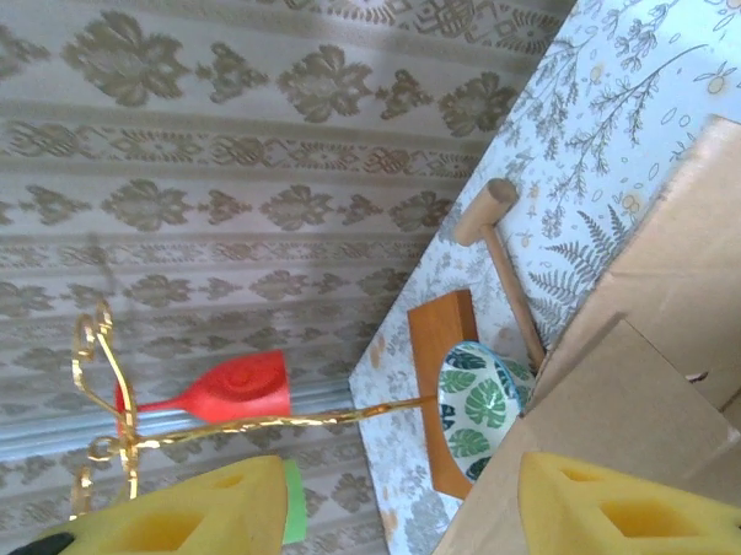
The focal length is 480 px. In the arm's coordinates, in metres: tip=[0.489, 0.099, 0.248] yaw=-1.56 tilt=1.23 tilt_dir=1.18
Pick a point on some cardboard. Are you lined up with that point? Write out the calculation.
Cardboard: at (639, 368)
Where the gripper would land, going straight down: (689, 421)
Offset right in the image ≈ -0.016 m
Offset up in the image ≈ 0.010 m
Image right, in the arm's axes = (cos(yaw), sin(yaw)) = (cos(-1.56), sin(-1.56)) = (0.011, -1.000)
Image up, in the arm's axes = (-sin(yaw), cos(yaw)) = (1.000, 0.011)
Move = offset right · image right + offset up · image up = -0.016 · (0.011, -1.000) + 0.010 · (1.000, 0.011) = (0.010, 0.016) m
Target = tip + move = (0.489, 0.099) + (0.010, 0.016) = (0.499, 0.115) m
Length of the move = √(0.010² + 0.016²) = 0.019 m
Lined up (within 0.02 m)? 0.019 < 0.02, so yes
